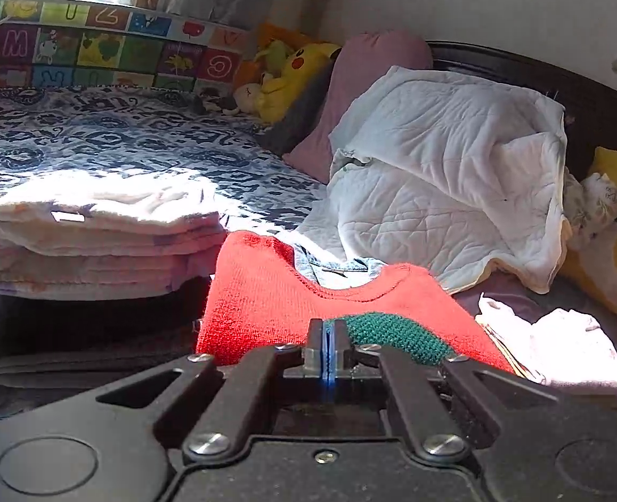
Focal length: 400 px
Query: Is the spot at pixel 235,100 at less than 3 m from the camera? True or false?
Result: true
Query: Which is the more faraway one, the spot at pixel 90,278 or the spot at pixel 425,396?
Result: the spot at pixel 90,278
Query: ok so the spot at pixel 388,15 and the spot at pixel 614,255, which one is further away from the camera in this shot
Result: the spot at pixel 388,15
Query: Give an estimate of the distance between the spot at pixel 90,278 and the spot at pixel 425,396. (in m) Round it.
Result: about 0.28 m
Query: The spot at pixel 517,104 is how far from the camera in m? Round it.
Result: about 0.68 m
